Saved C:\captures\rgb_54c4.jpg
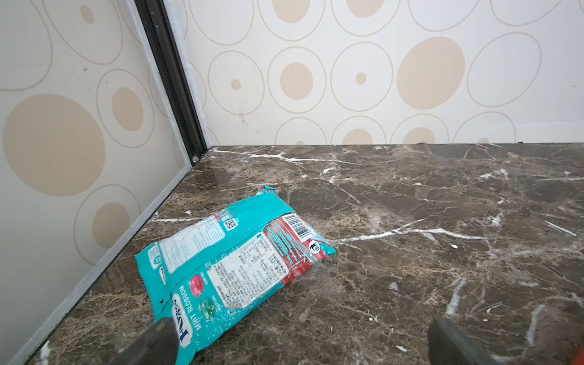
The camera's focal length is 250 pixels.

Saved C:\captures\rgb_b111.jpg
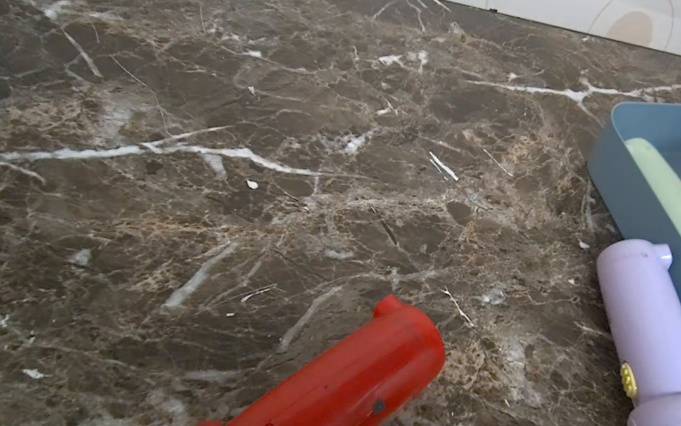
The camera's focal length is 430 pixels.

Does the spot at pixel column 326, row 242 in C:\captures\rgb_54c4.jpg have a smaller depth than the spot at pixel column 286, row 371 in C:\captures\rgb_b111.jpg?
no

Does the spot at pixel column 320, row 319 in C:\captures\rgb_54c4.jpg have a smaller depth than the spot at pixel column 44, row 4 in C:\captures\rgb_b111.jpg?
yes

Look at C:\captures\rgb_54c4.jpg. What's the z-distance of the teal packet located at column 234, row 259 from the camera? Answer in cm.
23.6

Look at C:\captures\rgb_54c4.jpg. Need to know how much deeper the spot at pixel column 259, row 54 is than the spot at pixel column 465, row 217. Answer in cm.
16.3

